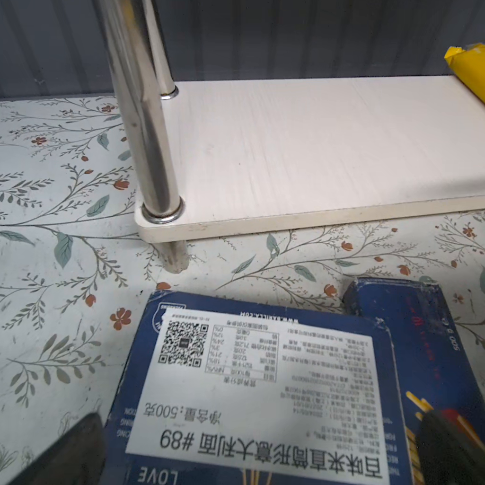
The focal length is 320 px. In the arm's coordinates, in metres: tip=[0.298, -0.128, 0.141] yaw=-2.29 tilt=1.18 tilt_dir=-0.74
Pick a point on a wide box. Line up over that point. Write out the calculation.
Wide box: pixel (263, 391)
Where the gripper would land: (251, 466)
Offset right in the picture ≈ 0.005 m
Offset up in the picture ≈ 0.028 m
Picture right, in the arm's axes = (cos(yaw), sin(yaw)) = (cos(-2.29), sin(-2.29)) = (-0.659, -0.752)
Picture up, in the arm's axes = (-sin(yaw), cos(yaw)) = (0.752, -0.659)
Move = offset right × picture right + offset up × picture up = 0.005 × (-0.659, -0.752) + 0.028 × (0.752, -0.659) = (0.018, -0.022) m
Goal = tip + move = (0.298, -0.128) + (0.018, -0.022) = (0.316, -0.150) m
Distance to move = √(0.018² + (-0.022)²) = 0.028 m
Lined up already (within 0.02 m)? 0.028 ≥ 0.02, so no
